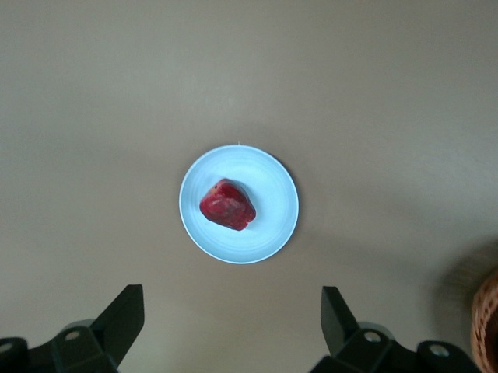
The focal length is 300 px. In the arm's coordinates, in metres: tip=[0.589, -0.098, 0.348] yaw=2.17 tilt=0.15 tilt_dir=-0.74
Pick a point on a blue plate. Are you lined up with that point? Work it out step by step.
Blue plate: pixel (271, 202)
Where the gripper would land: (275, 202)
Error right in the image ≈ -0.006 m
Error up in the image ≈ -0.001 m
Image right, in the arm's axes = (cos(yaw), sin(yaw)) = (cos(2.17), sin(2.17)) = (-0.564, 0.826)
Image up, in the arm's axes = (-sin(yaw), cos(yaw)) = (-0.826, -0.564)
Move = error right × image right + error up × image up = -0.006 × (-0.564, 0.826) + (-0.001) × (-0.826, -0.564) = (0.004, -0.004) m
Goal = tip + move = (0.589, -0.098) + (0.004, -0.004) = (0.593, -0.102) m
Distance to move = √(0.004² + (-0.004)²) = 0.006 m
Lined up (within 0.02 m)? 0.006 < 0.02, so yes
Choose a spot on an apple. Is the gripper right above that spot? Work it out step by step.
Apple: pixel (228, 205)
Where the gripper would land: (275, 202)
Error right in the image ≈ -0.065 m
Error up in the image ≈ 0.004 m
Image right, in the arm's axes = (cos(yaw), sin(yaw)) = (cos(2.17), sin(2.17)) = (-0.564, 0.826)
Image up, in the arm's axes = (-sin(yaw), cos(yaw)) = (-0.826, -0.564)
Move = error right × image right + error up × image up = -0.065 × (-0.564, 0.826) + 0.004 × (-0.826, -0.564) = (0.033, -0.056) m
Goal = tip + move = (0.589, -0.098) + (0.033, -0.056) = (0.622, -0.154) m
Distance to move = √(0.033² + (-0.056)²) = 0.065 m
Lined up (within 0.02 m)? 0.065 ≥ 0.02, so no
